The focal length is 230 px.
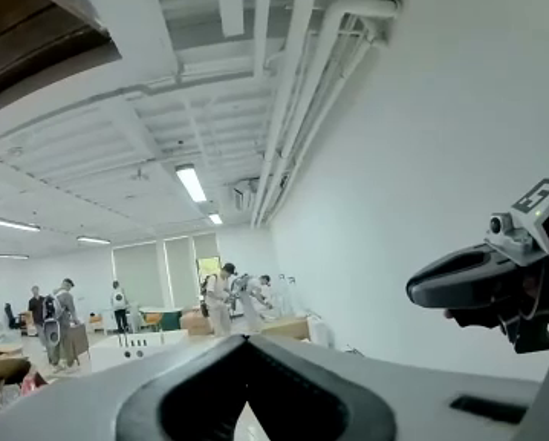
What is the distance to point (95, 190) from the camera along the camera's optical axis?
2.843 metres

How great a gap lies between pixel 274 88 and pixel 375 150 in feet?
3.224

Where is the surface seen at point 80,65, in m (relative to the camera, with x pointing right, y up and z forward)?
(-1.050, 0.888, 0.874)

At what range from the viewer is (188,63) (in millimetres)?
1147

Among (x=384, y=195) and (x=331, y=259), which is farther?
(x=331, y=259)

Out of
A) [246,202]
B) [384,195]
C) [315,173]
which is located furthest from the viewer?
[246,202]

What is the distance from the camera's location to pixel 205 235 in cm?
516.5

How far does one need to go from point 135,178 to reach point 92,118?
0.734m

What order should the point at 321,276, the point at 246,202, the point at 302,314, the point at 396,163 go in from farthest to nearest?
the point at 246,202 > the point at 302,314 > the point at 321,276 > the point at 396,163

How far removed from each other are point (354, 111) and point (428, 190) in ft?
2.786

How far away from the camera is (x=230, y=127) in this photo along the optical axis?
2.282 metres

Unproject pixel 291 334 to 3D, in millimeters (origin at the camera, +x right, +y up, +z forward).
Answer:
(259, -1569, 3015)

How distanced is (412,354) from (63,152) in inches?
140.84

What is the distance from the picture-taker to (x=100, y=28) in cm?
68.8

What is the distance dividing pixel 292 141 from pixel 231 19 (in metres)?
1.291

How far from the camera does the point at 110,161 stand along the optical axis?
2267mm

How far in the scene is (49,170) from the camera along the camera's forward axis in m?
1.978

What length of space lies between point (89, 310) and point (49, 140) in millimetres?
4370

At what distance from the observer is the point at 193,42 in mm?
1046

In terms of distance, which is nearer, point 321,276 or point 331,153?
point 331,153

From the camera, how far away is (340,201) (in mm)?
2202

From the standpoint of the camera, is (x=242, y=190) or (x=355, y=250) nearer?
(x=355, y=250)

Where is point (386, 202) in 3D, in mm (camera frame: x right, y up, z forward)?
(762, 119, 1530)
